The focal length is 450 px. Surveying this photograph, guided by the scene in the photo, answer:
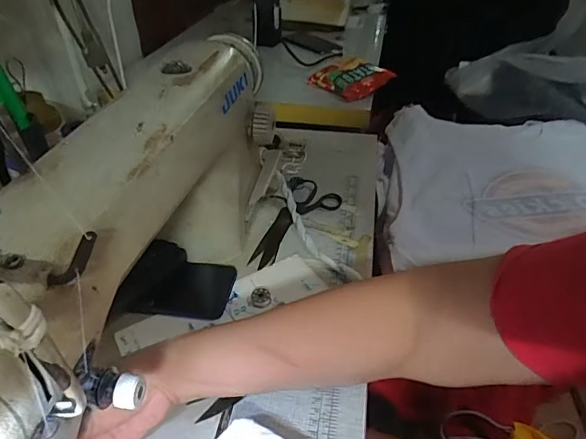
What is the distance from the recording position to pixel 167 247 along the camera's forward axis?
0.506 meters

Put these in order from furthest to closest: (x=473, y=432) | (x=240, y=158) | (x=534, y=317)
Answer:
(x=473, y=432) → (x=240, y=158) → (x=534, y=317)

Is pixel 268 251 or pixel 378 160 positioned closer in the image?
pixel 268 251

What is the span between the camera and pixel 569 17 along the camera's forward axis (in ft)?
4.482

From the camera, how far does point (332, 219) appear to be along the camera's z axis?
599 mm

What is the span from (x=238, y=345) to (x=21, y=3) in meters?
0.625

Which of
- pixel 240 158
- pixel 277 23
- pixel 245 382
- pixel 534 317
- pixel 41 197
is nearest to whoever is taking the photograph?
pixel 41 197

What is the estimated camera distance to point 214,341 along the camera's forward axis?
13.65 inches

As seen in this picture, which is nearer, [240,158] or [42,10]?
[240,158]

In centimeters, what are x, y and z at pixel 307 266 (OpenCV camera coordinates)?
(1.7, 5.4, 52.6)

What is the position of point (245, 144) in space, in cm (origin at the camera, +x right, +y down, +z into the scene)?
(-5.6, -8.7, 53.2)

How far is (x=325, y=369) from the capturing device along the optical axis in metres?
0.354

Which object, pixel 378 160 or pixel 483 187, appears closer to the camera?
pixel 483 187

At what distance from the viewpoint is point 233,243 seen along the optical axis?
53.6cm

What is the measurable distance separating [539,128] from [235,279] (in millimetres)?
642

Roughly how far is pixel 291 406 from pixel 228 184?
23.3 cm

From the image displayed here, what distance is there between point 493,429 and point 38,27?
903 millimetres

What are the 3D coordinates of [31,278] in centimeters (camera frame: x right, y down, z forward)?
(-12.6, 2.8, 21.8)

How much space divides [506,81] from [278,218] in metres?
0.953

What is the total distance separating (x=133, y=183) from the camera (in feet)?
0.976

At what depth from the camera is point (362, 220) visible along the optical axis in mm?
599

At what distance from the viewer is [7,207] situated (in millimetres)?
251

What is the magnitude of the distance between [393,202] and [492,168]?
0.178 m
